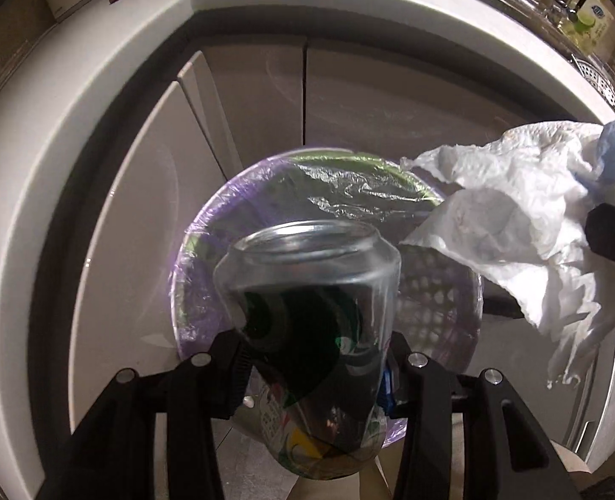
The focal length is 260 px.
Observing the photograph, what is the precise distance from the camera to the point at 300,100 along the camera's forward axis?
0.640ft

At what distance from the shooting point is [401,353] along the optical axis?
0.271 ft

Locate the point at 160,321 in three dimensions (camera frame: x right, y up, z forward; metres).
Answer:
(-0.117, -0.057, 0.179)

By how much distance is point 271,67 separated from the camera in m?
0.162

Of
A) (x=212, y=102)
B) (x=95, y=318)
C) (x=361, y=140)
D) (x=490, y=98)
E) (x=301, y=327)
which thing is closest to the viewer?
(x=301, y=327)

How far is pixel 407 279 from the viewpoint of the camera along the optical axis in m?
0.281

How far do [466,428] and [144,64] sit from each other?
0.209 m

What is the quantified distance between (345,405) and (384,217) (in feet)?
0.626

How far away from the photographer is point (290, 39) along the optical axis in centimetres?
13.5

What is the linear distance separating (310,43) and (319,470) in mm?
227

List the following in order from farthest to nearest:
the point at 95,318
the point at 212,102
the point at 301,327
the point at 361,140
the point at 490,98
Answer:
1. the point at 361,140
2. the point at 212,102
3. the point at 490,98
4. the point at 95,318
5. the point at 301,327

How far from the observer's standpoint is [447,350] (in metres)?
0.203

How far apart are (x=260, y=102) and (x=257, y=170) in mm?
63

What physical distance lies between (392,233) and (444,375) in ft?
0.642

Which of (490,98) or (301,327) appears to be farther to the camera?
(490,98)

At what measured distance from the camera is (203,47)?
14.1cm

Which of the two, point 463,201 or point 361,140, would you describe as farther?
point 361,140

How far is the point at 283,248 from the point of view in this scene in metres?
0.067

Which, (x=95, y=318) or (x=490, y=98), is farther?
(x=490, y=98)

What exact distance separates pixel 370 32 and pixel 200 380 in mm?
191

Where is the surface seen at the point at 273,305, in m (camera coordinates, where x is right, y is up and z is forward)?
(-0.008, -0.013, 0.060)

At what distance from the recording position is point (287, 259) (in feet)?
0.207

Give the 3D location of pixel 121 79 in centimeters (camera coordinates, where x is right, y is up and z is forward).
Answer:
(-8.8, 8.1, 8.0)
